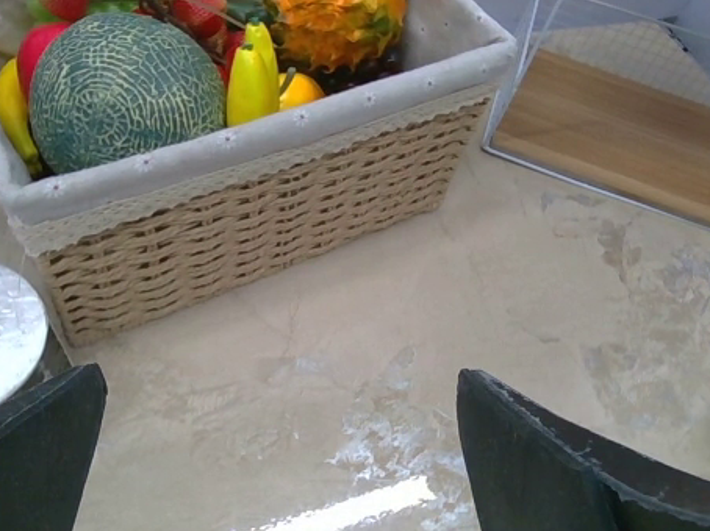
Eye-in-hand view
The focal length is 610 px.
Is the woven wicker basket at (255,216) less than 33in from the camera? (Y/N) Y.
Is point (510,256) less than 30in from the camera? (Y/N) Y.
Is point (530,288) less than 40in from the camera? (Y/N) Y.
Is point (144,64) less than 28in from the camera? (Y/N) Y.
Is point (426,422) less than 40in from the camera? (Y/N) Y.
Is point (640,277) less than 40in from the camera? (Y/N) Y.
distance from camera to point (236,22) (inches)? 19.5
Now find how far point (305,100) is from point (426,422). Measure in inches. 10.3
